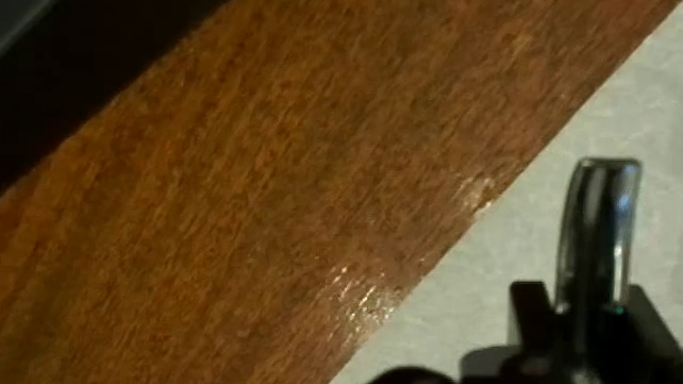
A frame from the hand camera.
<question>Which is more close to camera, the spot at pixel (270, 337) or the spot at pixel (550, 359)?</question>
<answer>the spot at pixel (550, 359)</answer>
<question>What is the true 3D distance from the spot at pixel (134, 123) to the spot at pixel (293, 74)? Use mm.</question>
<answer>73 mm</answer>
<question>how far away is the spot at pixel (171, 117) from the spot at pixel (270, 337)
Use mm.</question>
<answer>92 mm</answer>
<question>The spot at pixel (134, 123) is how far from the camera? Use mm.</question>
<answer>318 mm</answer>
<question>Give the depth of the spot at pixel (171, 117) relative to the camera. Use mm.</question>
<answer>309 mm</answer>
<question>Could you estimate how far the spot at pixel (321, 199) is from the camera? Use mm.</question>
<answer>280 mm</answer>
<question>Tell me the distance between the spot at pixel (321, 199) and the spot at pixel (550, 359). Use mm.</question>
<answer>164 mm</answer>
